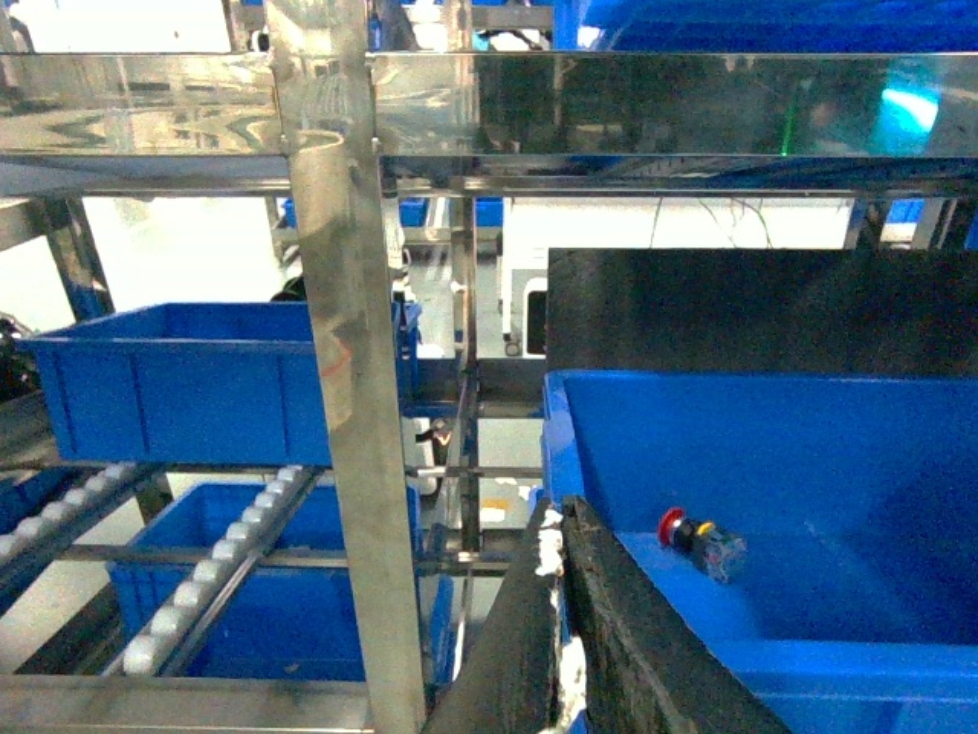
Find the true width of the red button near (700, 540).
~3.9 centimeters
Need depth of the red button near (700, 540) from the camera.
~54.0 centimeters
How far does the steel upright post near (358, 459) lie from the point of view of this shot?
~30.0 centimeters
